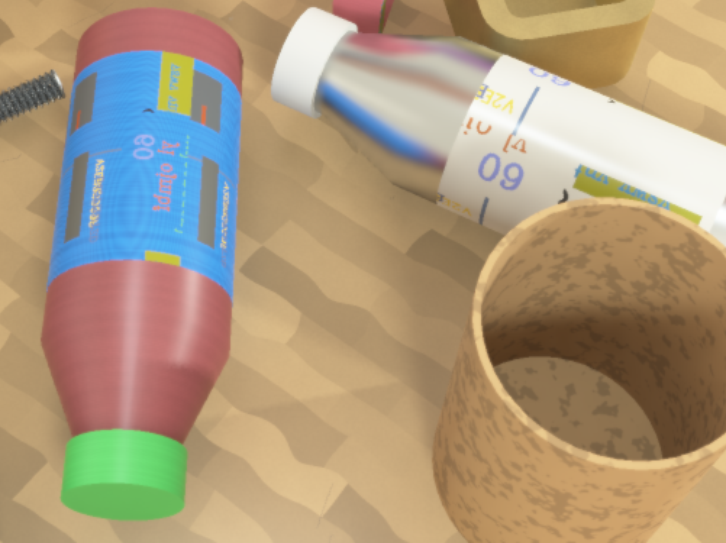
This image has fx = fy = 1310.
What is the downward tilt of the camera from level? 63°
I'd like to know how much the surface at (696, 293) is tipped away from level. 90°
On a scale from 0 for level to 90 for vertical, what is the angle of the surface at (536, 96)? 8°
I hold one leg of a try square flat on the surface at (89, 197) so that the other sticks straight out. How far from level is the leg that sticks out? 59°
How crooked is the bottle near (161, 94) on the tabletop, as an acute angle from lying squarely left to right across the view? 90°
